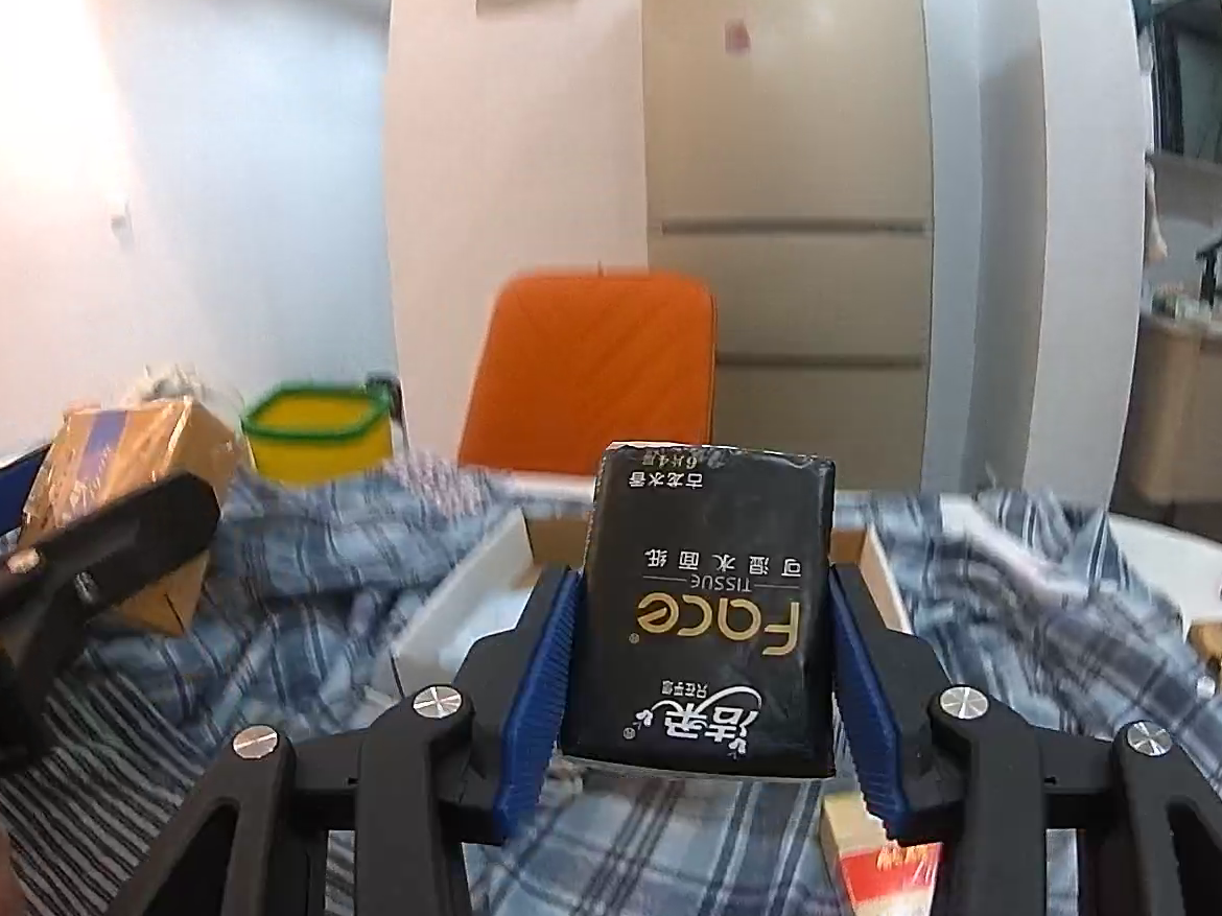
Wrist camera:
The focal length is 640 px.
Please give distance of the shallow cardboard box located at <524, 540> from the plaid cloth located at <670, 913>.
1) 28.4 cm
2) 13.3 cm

1)

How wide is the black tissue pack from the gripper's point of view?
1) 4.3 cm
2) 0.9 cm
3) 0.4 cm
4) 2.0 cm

1)

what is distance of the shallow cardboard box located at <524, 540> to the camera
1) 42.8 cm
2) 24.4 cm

1)

